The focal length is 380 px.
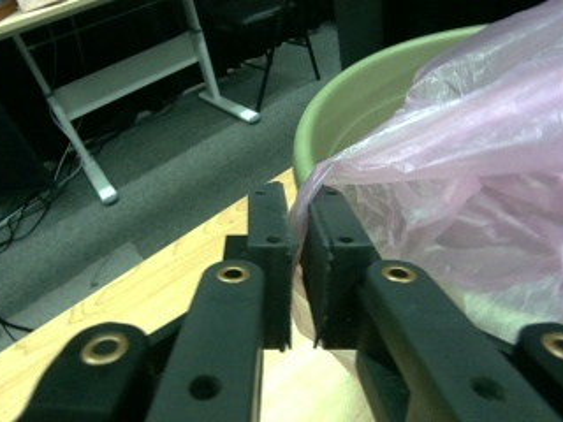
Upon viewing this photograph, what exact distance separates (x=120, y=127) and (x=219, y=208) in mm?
922

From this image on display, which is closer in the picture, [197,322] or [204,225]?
[197,322]

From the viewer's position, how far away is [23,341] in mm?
353

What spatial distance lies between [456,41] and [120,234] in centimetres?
142.1

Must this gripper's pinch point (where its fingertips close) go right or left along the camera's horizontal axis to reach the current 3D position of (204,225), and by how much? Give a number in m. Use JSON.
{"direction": "left", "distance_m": 0.093}

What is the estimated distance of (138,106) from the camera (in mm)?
2063

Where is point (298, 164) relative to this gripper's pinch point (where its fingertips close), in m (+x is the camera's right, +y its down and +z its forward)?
(0.003, -0.022, 0.055)

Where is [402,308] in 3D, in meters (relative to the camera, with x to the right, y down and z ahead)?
(0.020, 0.016, 0.063)

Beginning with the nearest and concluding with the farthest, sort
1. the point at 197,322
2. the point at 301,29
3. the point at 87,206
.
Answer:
1. the point at 197,322
2. the point at 87,206
3. the point at 301,29

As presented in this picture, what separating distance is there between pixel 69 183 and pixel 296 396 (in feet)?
5.866

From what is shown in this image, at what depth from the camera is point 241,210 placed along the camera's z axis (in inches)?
17.62

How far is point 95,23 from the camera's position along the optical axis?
1678 millimetres

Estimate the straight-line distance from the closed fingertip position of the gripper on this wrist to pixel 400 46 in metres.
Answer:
0.179

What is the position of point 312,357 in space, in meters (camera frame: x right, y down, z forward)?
(0.024, 0.117, 0.305)

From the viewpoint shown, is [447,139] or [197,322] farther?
[447,139]

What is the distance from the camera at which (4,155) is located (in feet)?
4.568

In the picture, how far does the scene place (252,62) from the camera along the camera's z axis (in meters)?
2.251

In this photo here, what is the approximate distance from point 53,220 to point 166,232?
0.547 metres

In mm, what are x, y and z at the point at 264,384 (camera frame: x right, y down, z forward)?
(-13, 134, 294)

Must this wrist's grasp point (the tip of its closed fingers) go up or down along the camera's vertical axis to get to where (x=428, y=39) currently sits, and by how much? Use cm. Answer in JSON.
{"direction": "up", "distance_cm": 10.9}

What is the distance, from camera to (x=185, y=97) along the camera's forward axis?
7.258ft

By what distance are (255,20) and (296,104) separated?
17.50 inches

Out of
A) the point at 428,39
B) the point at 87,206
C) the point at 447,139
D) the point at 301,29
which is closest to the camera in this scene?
the point at 447,139

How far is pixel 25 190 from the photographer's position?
152.3cm

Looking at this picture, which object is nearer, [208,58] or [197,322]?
[197,322]

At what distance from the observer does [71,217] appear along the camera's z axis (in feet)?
5.114

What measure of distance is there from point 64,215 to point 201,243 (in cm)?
142.5
